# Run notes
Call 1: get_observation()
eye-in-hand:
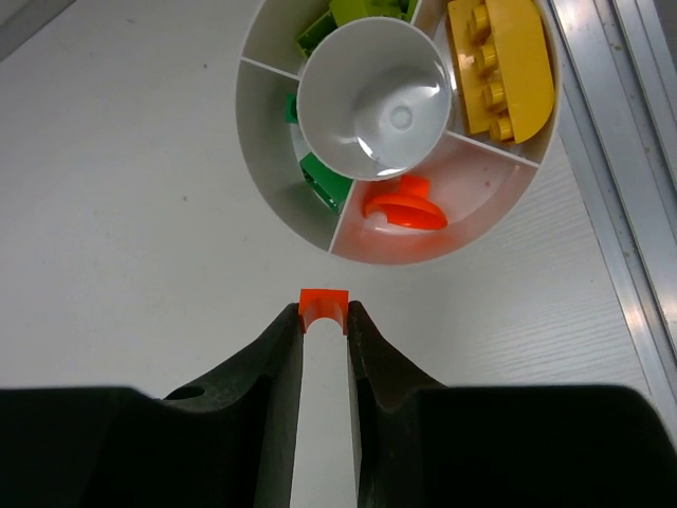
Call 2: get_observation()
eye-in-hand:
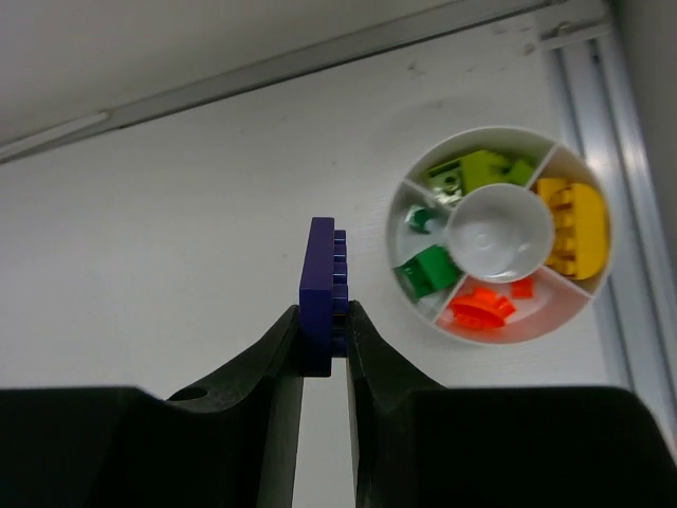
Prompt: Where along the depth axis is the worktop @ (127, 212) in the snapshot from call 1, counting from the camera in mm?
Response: 351

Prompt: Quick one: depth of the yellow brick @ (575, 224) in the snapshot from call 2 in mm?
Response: 272

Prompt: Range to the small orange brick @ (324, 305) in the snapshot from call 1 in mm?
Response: 138

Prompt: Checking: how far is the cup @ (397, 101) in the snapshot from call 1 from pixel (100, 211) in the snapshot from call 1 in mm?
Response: 270

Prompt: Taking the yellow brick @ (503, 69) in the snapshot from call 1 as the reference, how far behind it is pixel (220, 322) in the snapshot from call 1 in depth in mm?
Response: 177

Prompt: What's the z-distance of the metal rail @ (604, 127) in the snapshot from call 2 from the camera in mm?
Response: 366

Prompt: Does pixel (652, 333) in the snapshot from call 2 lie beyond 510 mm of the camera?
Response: no

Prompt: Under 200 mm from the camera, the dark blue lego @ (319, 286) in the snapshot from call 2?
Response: yes

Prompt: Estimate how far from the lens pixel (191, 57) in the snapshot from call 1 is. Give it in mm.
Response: 306

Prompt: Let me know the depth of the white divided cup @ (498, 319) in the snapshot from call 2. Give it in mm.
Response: 310

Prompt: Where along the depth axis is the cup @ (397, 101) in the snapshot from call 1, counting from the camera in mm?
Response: 251

